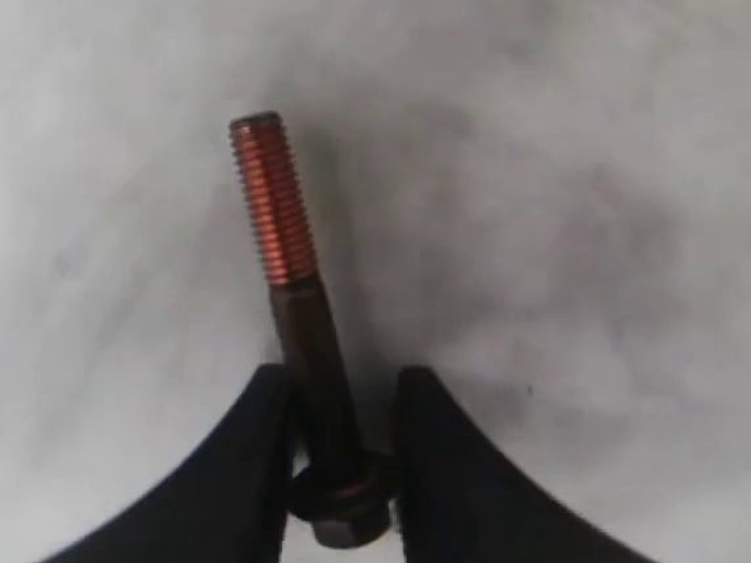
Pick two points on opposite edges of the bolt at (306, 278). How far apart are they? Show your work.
Real span ~ 6.9 cm
Opposite edges: (280, 118), (350, 548)
Span in pixels = sqrt((350 - 280)**2 + (548 - 118)**2) = 436 px
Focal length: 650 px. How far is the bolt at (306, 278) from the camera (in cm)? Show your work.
Depth = focal length * real span / span in pixels = 650 * 6.9 / 436 = 10.3 cm
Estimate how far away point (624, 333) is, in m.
0.119
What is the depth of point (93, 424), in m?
0.127
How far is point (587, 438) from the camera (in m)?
0.123
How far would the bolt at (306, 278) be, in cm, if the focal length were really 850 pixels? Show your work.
Depth = focal length * real span / span in pixels = 850 * 6.9 / 436 = 13.5 cm
